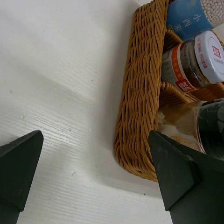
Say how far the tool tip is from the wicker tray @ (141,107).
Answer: About 3.0 in.
